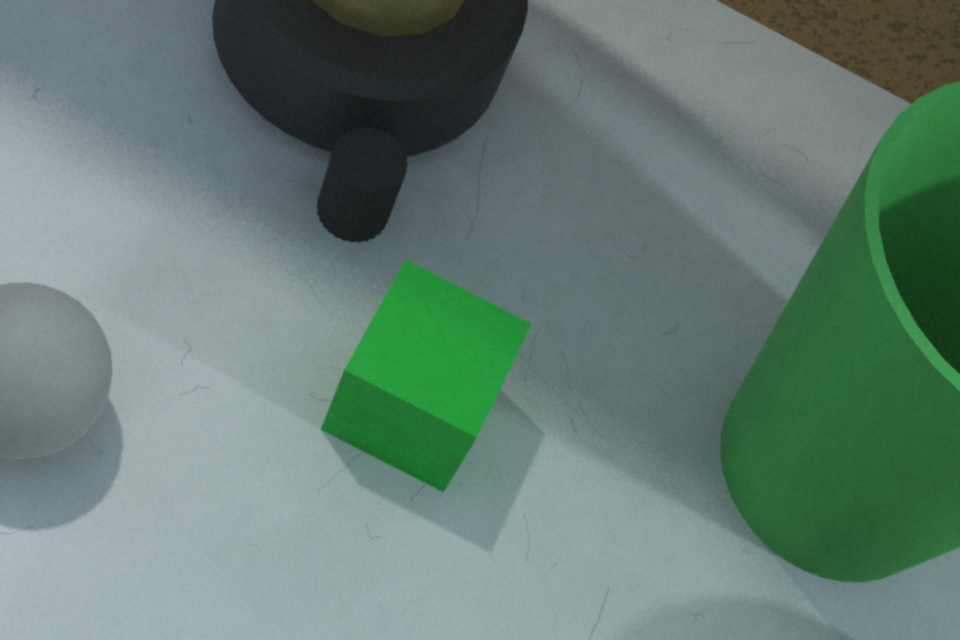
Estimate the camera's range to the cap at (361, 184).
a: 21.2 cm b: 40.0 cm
b
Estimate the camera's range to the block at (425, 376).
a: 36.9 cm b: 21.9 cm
a
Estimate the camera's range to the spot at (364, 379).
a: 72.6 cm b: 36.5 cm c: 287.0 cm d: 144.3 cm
b
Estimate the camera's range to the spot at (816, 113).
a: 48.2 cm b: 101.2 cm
a
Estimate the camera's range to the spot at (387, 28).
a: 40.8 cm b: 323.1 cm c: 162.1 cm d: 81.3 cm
a
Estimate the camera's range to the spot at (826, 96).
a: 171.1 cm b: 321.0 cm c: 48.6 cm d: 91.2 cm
c
